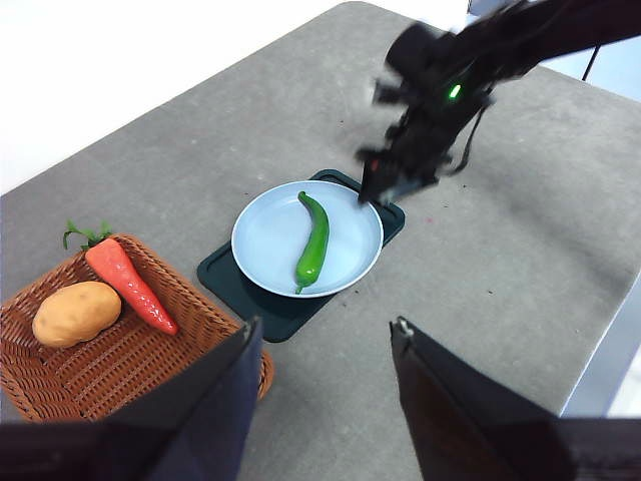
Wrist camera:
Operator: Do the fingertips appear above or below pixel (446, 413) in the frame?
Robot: above
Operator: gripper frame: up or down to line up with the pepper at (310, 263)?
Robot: down
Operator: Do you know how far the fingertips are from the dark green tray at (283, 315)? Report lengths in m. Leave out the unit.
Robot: 0.426
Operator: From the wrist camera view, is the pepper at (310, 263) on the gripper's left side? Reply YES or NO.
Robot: YES
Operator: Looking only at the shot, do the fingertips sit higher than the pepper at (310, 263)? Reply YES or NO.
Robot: NO
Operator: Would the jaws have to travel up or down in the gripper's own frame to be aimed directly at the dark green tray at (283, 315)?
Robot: down
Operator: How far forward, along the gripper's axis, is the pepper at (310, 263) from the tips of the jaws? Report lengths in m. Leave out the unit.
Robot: 0.412
